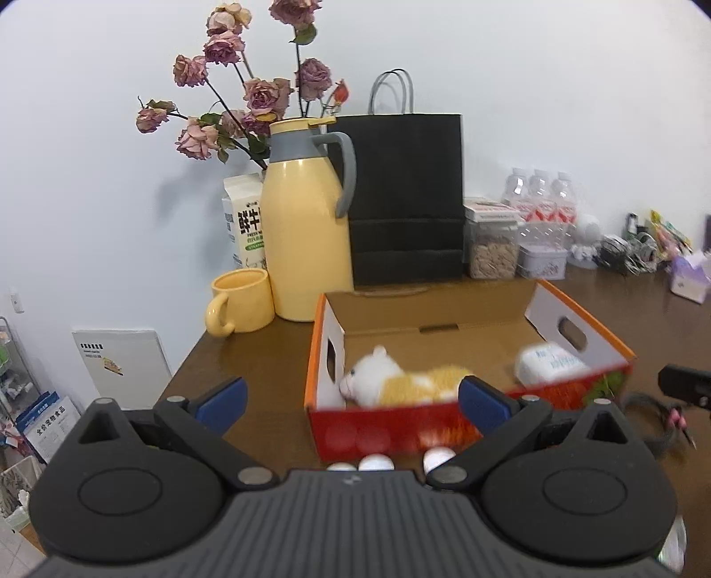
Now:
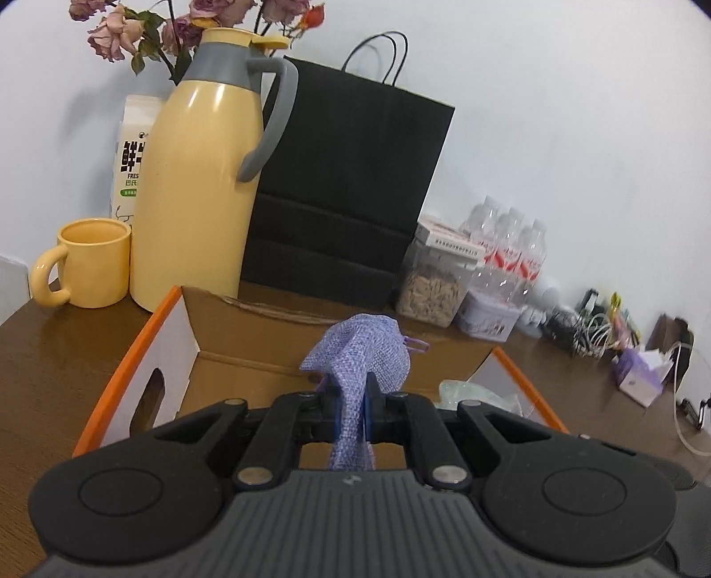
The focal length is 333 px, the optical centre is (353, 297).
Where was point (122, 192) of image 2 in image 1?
[247, 248]
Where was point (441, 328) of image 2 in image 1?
[507, 280]
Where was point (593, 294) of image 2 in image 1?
[632, 217]
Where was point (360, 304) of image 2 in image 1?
[442, 279]
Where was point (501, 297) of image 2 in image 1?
[550, 244]
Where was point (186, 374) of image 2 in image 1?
[342, 347]
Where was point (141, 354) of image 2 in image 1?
[320, 336]
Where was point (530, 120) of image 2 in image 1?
[525, 93]
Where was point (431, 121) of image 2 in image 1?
[447, 129]
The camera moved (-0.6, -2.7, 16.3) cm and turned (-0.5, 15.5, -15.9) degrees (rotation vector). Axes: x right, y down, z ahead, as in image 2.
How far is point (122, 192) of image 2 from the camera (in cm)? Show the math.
Match in image 1: (247, 248)
Lens distortion: too large to triangulate
Depth ≈ 33.4 cm
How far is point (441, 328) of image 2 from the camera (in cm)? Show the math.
Match in image 1: (507, 280)
Lens distortion: too large to triangulate
Depth ≈ 53.0 cm
